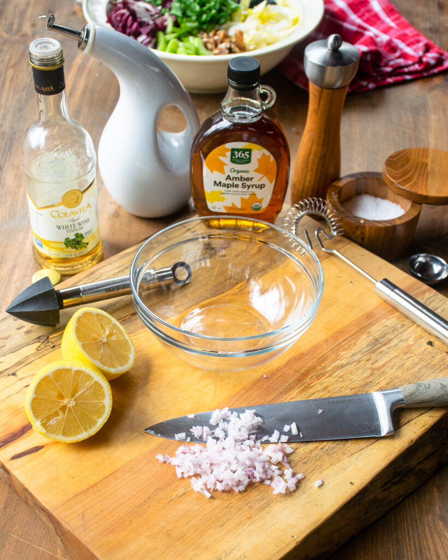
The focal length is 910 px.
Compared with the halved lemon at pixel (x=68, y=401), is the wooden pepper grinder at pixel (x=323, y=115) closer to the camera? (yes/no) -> no
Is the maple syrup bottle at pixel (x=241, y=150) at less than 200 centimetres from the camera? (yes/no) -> yes
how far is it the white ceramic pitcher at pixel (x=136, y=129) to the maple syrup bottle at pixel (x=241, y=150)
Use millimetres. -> 102 millimetres
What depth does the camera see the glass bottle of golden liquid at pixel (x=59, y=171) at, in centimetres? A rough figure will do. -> 80 centimetres
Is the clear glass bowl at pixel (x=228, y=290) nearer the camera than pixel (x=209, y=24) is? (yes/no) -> yes
